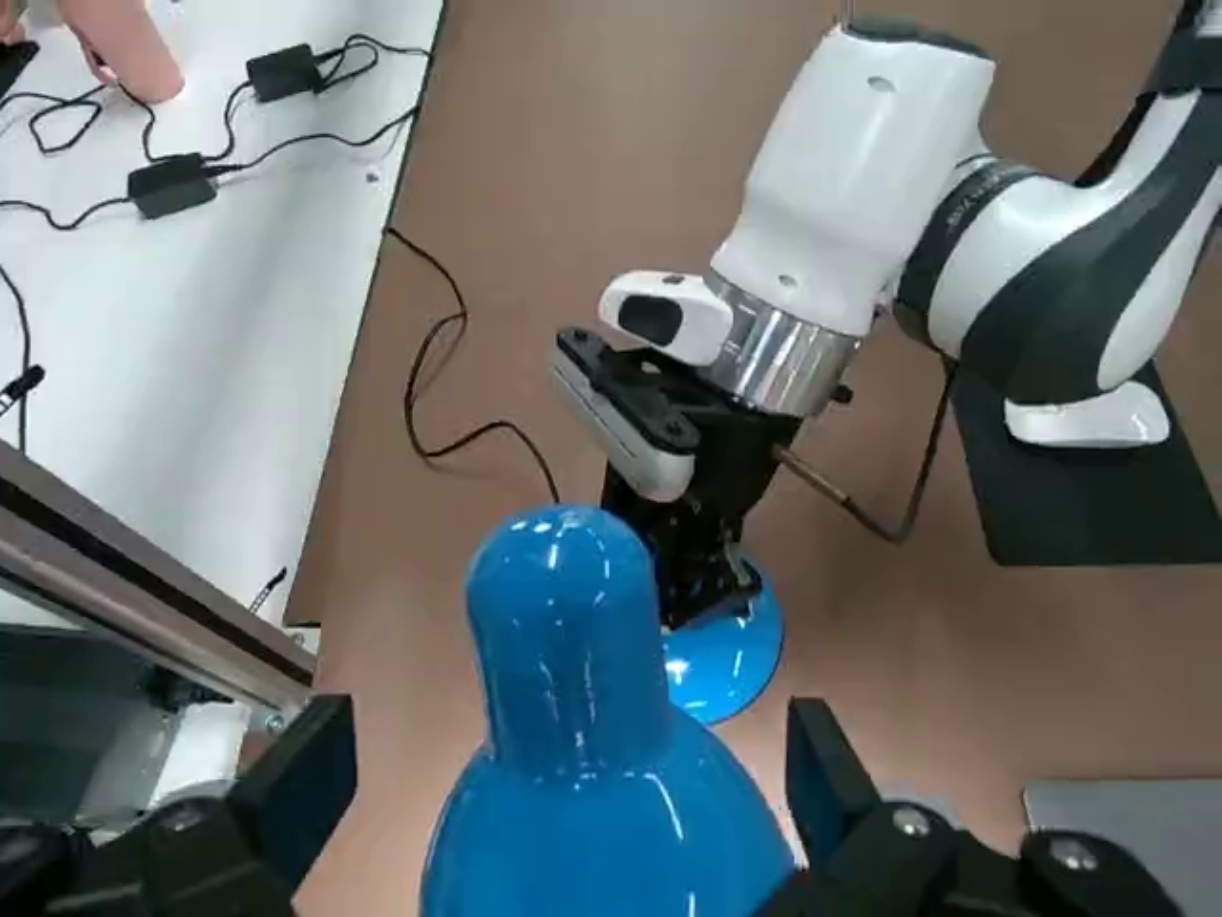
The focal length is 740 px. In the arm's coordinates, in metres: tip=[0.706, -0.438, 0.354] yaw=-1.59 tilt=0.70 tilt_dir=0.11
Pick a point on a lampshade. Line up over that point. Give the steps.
Lampshade: at (600, 803)
Going straight down, the gripper lands at: (586, 725)
Gap right in the image ~ 0.001 m
Gap up in the image ~ -0.015 m
Image right, in the arm's axes = (cos(yaw), sin(yaw)) = (cos(-1.59), sin(-1.59)) = (-0.019, -1.000)
Image up, in the arm's axes = (-sin(yaw), cos(yaw)) = (1.000, -0.019)
Move = gap right * image right + gap up * image up = 0.001 * (-0.019, -1.000) + (-0.015) * (1.000, -0.019) = (-0.015, -0.001) m
Target = tip + move = (0.706, -0.438) + (-0.015, -0.001) = (0.691, -0.439) m
Length of the move = sqrt((-0.015)**2 + (-0.001)**2) = 0.015 m
Lined up before the move (within 0.02 m)? 0.015 < 0.02, so yes
